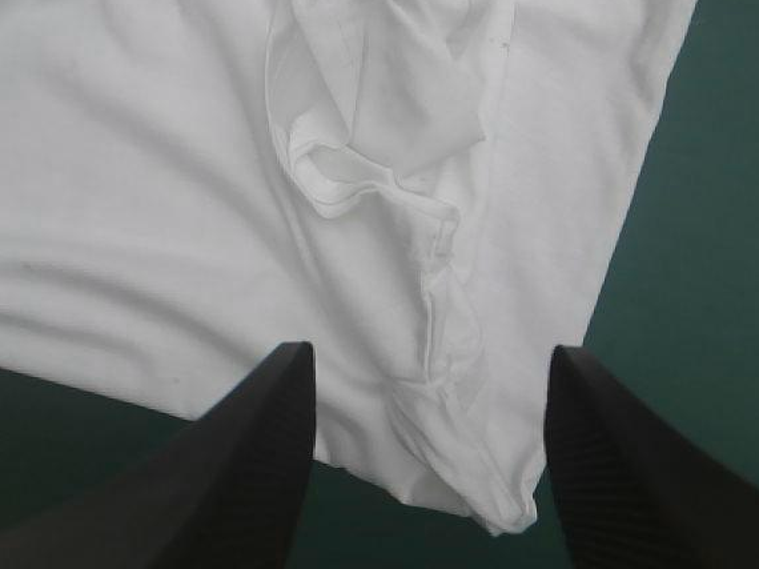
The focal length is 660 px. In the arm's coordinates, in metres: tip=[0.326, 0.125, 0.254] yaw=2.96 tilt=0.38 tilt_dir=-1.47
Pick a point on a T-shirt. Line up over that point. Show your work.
T-shirt: at (159, 168)
Going straight down, the gripper lands at: (466, 295)
Error right in the image ~ -0.141 m
Error up in the image ~ 0.052 m
Image right, in the arm's axes = (cos(yaw), sin(yaw)) = (cos(2.96), sin(2.96)) = (-0.984, 0.181)
Image up, in the arm's axes = (-sin(yaw), cos(yaw)) = (-0.181, -0.984)
Move = error right * image right + error up * image up = -0.141 * (-0.984, 0.181) + 0.052 * (-0.181, -0.984) = (0.129, -0.077) m
Target = tip + move = (0.326, 0.125) + (0.129, -0.077) = (0.455, 0.048) m
Distance to move = sqrt(0.129**2 + (-0.077)**2) = 0.150 m
Lined up before moving (within 0.02 m)? 0.150 >= 0.02, so no
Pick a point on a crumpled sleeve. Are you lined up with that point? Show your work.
Crumpled sleeve: at (372, 115)
Going straight down, the gripper lands at: (466, 295)
Error right in the image ~ -0.044 m
Error up in the image ~ 0.078 m
Image right, in the arm's axes = (cos(yaw), sin(yaw)) = (cos(2.96), sin(2.96)) = (-0.984, 0.181)
Image up, in the arm's axes = (-sin(yaw), cos(yaw)) = (-0.181, -0.984)
Move = error right * image right + error up * image up = -0.044 * (-0.984, 0.181) + 0.078 * (-0.181, -0.984) = (0.029, -0.085) m
Target = tip + move = (0.326, 0.125) + (0.029, -0.085) = (0.355, 0.040) m
Distance to move = sqrt(0.029**2 + (-0.085)**2) = 0.090 m
Lined up (within 0.02 m)? 0.090 >= 0.02, so no
